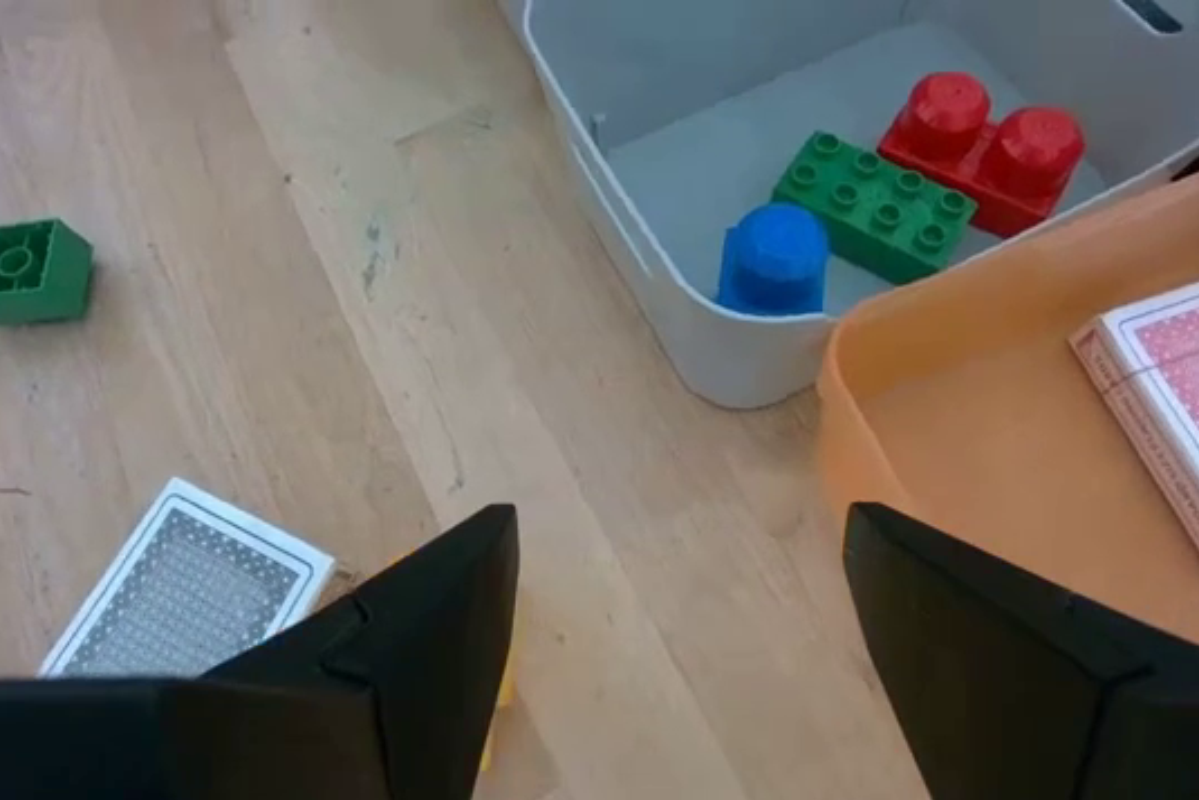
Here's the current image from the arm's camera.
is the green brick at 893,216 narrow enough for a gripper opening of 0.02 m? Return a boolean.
false
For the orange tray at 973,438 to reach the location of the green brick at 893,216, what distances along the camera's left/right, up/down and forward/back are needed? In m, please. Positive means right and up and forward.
[-0.022, 0.076, 0.012]
